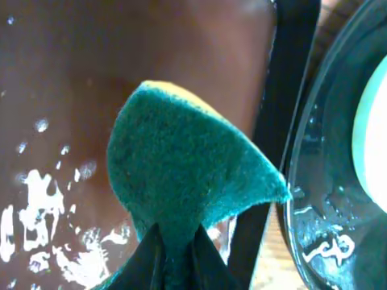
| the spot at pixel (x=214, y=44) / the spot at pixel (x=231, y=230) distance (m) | 0.143 |
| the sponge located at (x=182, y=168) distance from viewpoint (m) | 0.088 |
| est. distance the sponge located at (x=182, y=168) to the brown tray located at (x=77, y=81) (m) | 0.104 |
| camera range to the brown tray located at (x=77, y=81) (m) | 0.154 |
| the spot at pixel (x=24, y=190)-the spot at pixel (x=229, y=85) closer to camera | spot at pixel (x=24, y=190) |
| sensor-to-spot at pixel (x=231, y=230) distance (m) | 0.213 |
